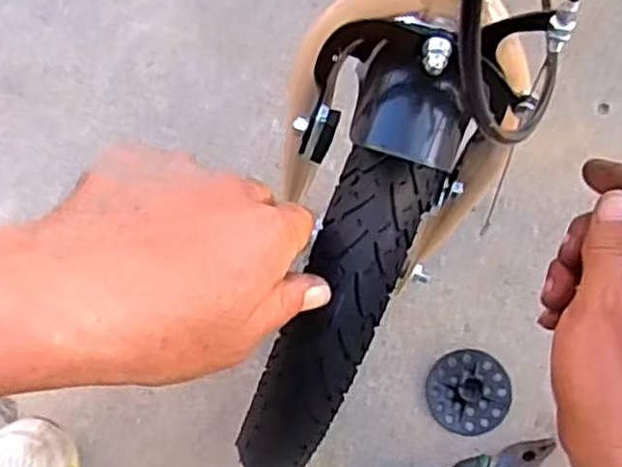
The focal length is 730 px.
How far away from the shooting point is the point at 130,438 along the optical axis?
25.49 inches

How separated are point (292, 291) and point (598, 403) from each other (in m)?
0.14

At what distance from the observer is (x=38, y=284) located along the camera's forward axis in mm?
228

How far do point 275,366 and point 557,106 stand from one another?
1.577ft

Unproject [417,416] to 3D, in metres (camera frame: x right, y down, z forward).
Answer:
(0.095, 0.164, 0.645)

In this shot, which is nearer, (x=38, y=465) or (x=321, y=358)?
(x=321, y=358)

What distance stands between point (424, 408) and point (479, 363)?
65mm

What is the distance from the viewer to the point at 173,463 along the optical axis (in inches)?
25.11

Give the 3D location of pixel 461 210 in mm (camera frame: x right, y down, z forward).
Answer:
(94, -14, 460)

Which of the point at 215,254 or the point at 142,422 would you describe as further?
the point at 142,422

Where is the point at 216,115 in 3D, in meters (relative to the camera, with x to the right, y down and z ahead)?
(-0.095, -0.118, 0.755)

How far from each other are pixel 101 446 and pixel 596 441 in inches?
18.60

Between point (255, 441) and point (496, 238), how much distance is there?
0.37 meters

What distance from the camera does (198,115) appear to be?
29.76 inches

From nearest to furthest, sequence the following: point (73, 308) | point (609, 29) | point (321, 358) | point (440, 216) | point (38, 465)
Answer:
point (73, 308)
point (321, 358)
point (440, 216)
point (38, 465)
point (609, 29)

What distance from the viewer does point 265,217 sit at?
28.6cm

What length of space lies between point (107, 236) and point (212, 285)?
39mm

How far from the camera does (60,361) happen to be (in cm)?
22.6

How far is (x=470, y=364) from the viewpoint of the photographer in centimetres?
64.9

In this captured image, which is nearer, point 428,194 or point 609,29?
point 428,194

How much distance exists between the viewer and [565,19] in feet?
1.00

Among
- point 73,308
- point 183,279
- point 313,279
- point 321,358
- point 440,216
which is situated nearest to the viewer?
point 73,308

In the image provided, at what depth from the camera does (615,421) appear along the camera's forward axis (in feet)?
0.97
